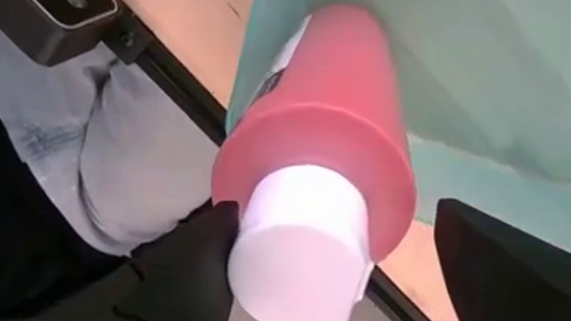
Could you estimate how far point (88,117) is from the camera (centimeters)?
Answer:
Depth: 44.2 centimeters.
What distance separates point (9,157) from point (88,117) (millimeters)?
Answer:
Just about 88 millimeters.
